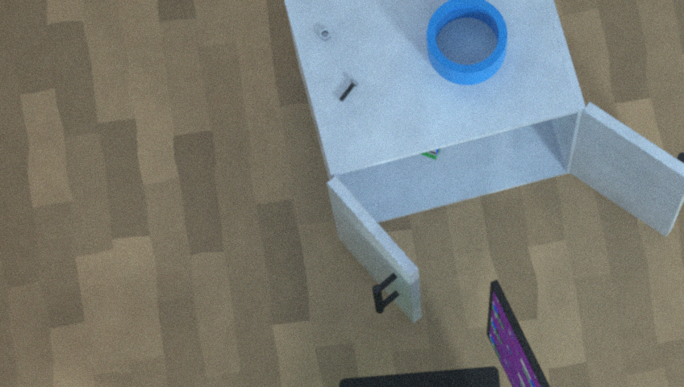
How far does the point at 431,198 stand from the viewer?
290.0cm

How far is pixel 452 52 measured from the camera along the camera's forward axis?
2651mm

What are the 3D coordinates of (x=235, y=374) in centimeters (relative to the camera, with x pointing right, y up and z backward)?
(-14.0, -23.7, -286.3)

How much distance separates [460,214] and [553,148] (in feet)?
0.501

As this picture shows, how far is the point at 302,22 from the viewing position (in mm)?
2670

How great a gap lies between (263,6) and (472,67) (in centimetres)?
48.5

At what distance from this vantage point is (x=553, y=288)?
287.1cm

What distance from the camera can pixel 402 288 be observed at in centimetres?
271.7

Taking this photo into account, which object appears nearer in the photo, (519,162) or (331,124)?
(331,124)

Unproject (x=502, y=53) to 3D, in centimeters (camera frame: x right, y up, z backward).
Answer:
(19.0, 16.6, -259.7)

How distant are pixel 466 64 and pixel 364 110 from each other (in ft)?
0.447

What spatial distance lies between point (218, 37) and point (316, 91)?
373 mm

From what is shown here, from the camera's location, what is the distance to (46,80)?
297.8 cm

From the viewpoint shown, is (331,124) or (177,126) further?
(177,126)

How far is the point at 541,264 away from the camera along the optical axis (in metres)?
2.880

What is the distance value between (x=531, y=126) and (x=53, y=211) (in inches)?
25.54

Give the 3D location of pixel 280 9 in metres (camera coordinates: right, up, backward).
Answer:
(-0.084, 0.252, -2.987)

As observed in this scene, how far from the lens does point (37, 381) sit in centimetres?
287.4

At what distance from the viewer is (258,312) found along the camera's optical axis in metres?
2.883

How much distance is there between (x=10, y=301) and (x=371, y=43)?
0.626 m
